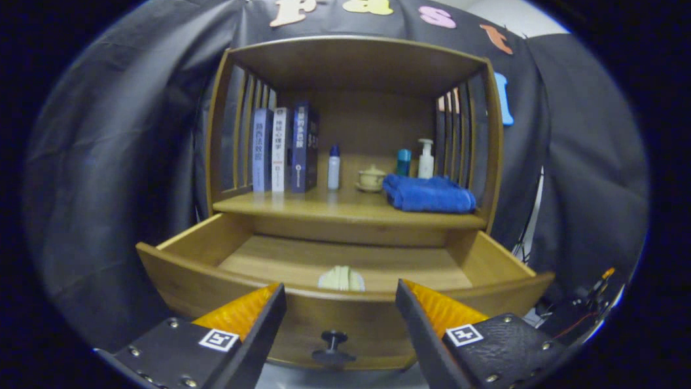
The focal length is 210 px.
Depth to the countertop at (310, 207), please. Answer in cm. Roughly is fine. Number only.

40

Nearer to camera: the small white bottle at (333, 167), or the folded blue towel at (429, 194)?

folded blue towel

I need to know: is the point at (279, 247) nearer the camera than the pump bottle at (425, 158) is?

yes

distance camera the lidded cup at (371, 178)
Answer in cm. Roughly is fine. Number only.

58

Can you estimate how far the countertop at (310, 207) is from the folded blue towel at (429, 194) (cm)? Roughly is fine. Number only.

23

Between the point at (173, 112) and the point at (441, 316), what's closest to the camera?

point at (441, 316)

